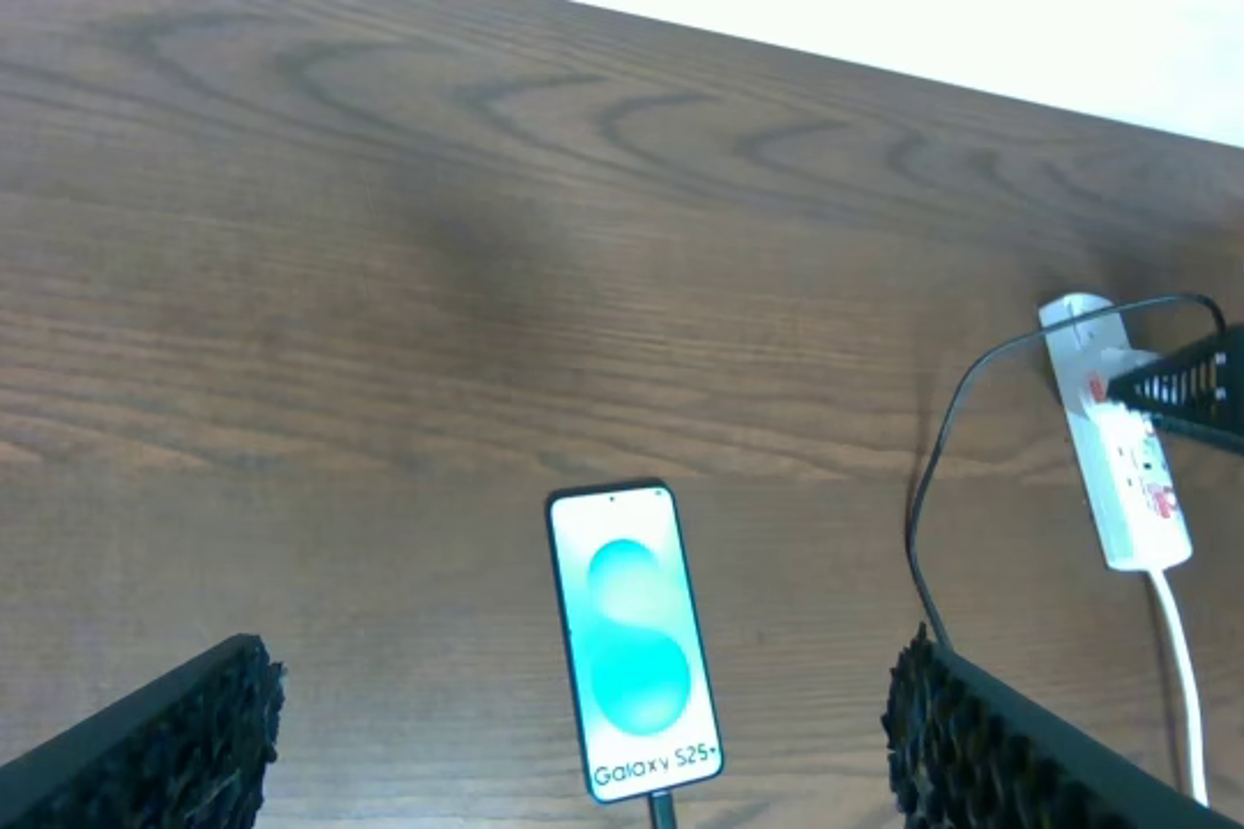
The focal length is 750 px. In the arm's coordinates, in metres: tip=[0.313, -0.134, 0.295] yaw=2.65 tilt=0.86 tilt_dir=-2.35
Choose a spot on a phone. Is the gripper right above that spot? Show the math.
Phone: pixel (627, 613)
Going straight down, the gripper lands at: (391, 687)
Offset right in the picture ≈ 0.119 m
Offset up in the picture ≈ 0.040 m
Picture right, in the arm's axes = (cos(yaw), sin(yaw)) = (cos(2.65), sin(2.65)) = (-0.882, 0.472)
Picture up, in the arm's axes = (-sin(yaw), cos(yaw)) = (-0.472, -0.882)
Move = offset right · picture right + offset up · picture up = 0.119 · (-0.882, 0.472) + 0.040 · (-0.472, -0.882) = (-0.124, 0.021) m
Target = tip + move = (0.313, -0.134) + (-0.124, 0.021) = (0.189, -0.113) m
Distance to move = √((-0.124)² + 0.021²) = 0.126 m
Lined up (within 0.02 m)? 0.126 ≥ 0.02, so no
